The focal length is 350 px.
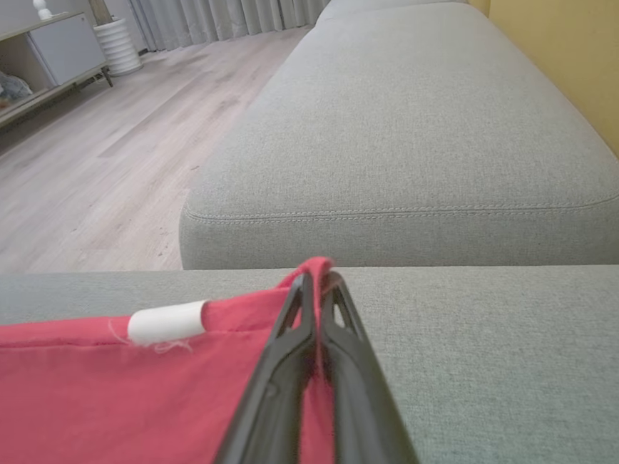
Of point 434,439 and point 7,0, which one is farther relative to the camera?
point 7,0

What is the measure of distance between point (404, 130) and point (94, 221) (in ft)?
3.586

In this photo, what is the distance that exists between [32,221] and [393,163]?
1362mm

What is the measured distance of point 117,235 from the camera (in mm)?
1064

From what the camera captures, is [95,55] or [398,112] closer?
[398,112]

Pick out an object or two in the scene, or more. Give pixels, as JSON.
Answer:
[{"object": "small white tag", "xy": [167, 321]}]

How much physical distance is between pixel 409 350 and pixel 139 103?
236.5 centimetres

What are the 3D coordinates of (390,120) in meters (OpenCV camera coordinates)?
(0.107, -0.147, 0.474)

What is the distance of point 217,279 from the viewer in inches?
12.20

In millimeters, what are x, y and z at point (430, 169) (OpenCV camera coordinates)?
(134, -69, 392)

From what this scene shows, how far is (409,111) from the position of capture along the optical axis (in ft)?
1.584

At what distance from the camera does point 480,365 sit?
0.187 m

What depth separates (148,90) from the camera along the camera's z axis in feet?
7.694

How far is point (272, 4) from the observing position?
3056 millimetres

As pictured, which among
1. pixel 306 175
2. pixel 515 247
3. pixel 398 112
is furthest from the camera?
pixel 398 112

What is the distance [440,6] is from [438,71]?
642mm

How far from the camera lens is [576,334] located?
19.6 cm

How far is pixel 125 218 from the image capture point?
3.710 feet
